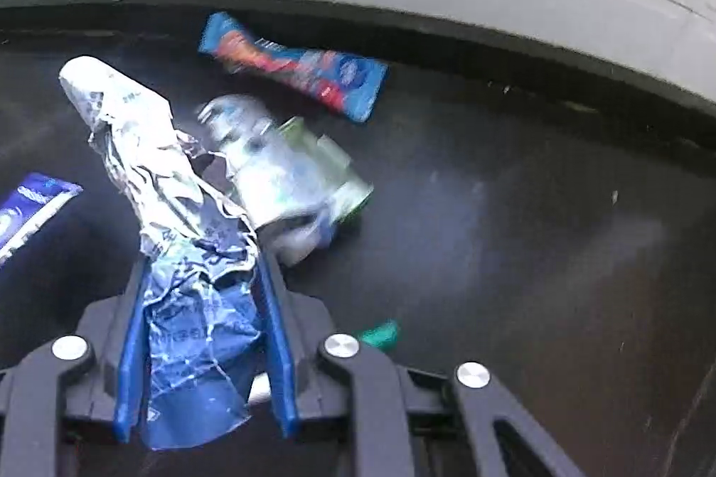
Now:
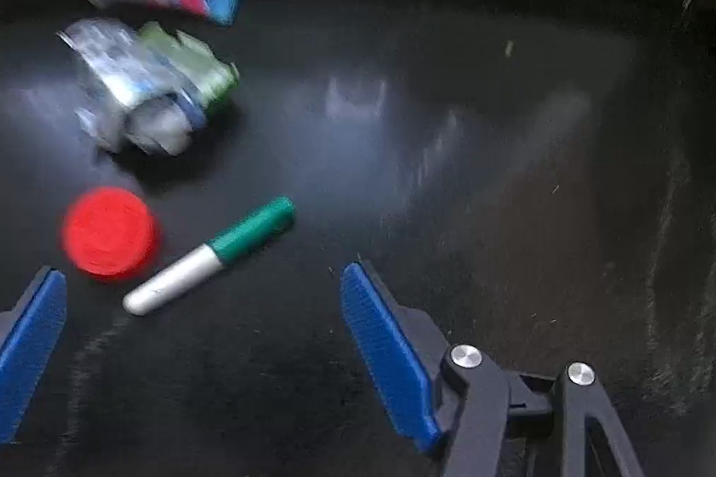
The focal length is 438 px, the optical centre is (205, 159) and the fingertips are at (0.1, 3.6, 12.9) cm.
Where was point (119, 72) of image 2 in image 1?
[258, 173]
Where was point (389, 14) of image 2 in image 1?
[516, 142]
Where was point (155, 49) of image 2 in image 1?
[294, 153]
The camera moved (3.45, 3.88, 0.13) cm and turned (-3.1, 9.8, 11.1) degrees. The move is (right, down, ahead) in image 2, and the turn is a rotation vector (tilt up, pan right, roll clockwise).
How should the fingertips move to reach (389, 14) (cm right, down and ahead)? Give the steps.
Same point in image 1: (516, 142)
Lens distortion: noticeable, but triangulation still works here
With the camera's turn undone = (516, 142) rotated by (3.1, -9.8, -11.1) degrees = (406, 73)
Parallax in y = 73 − 14 = 59 px
Pixels from centre = 73 − 159 = -86 px
Depth = (focal length × move down − pixels from centre × move ahead) / parallax = (438 × 3.88 − (-86) × 0.13) / 59 = (1699.44 − (-11.18)) / 59 = 1710.62 / 59 = 29.0 cm
Right of the camera ≈ 13.6 cm
Down from the camera ≈ -10.7 cm
From the fingertips = (right, down, depth) − fingertips = (13.6, -10.7, 29.0) − (0.1, 3.6, 12.9) = (13.5, -14.3, 16.1) cm
If I closed now, would that point be between the fingertips? no
